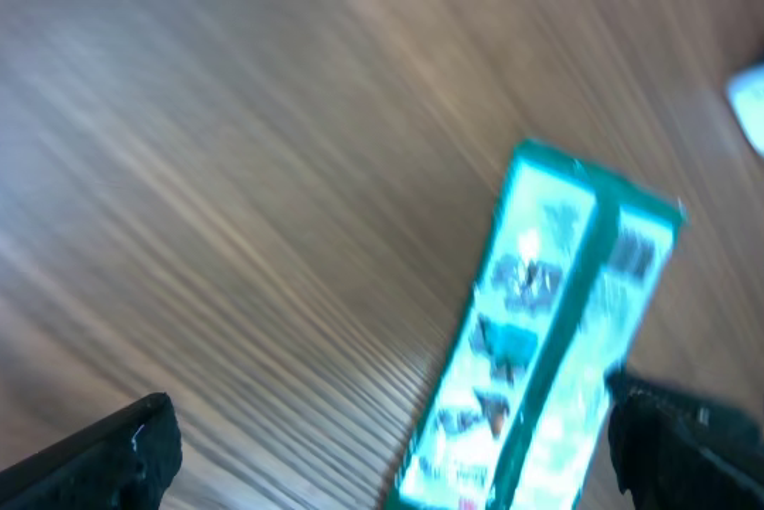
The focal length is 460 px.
remaining stroke from the gripper tips to the packet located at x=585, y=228: 22.6 centimetres
gripper lateral delta to the packet: Right by 12.8 centimetres
